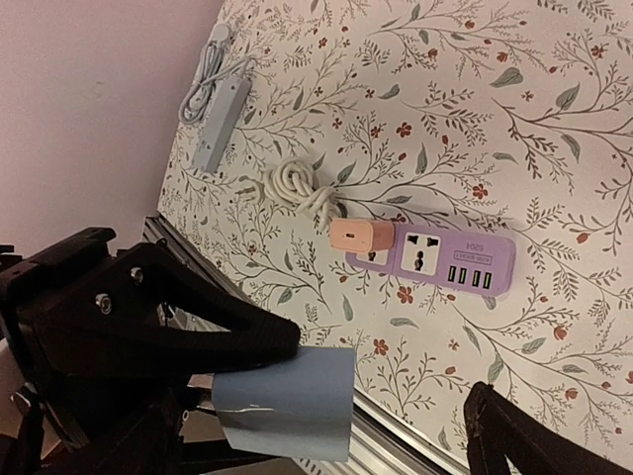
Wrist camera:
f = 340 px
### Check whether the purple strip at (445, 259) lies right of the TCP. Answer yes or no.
Yes

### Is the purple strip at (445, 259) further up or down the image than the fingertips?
In the image, the purple strip at (445, 259) appears further up.

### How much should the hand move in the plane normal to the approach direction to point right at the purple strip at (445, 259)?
Move 10.6 cm to the right and 4.4 cm down.

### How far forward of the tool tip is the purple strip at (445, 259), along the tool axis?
About 17.2 cm along the axis.

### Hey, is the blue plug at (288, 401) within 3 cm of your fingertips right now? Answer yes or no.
Yes

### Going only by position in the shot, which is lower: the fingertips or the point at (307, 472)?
The point at (307, 472) is lower in the shot.

